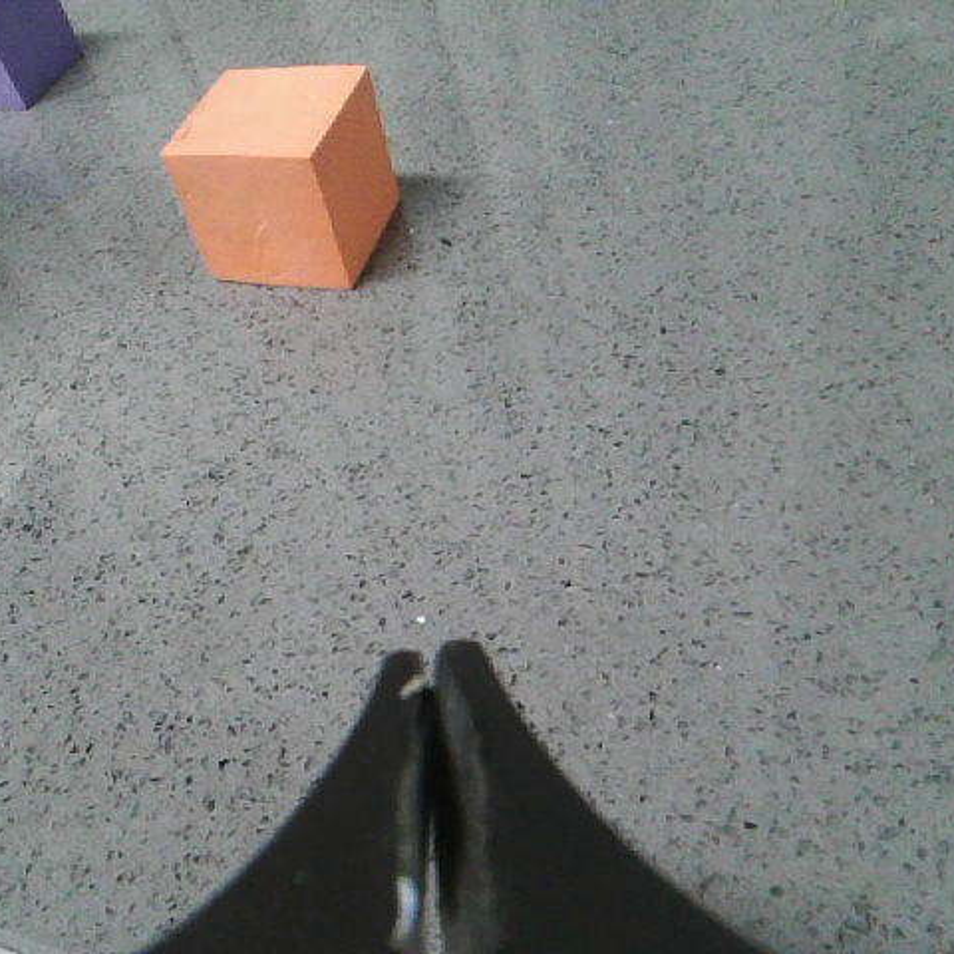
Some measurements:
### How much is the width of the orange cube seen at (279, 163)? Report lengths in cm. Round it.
9 centimetres

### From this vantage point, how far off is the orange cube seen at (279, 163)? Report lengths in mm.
341 millimetres

